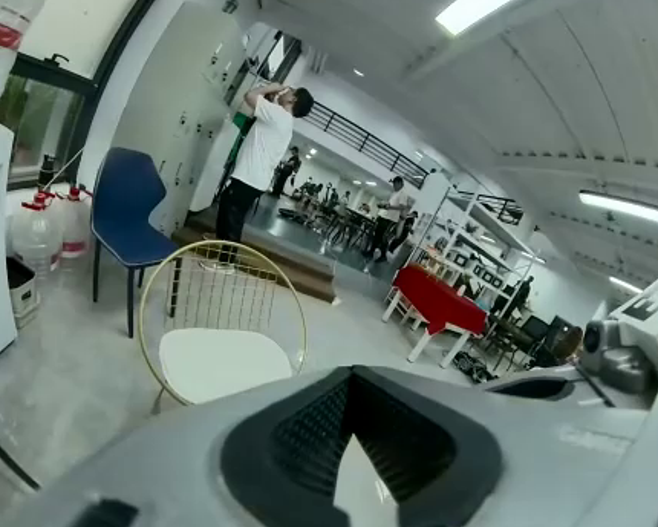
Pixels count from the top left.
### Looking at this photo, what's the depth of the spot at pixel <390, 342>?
2.29 m.

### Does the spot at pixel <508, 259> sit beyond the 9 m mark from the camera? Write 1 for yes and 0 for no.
0

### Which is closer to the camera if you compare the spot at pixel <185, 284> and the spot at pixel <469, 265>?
The spot at pixel <185, 284>.

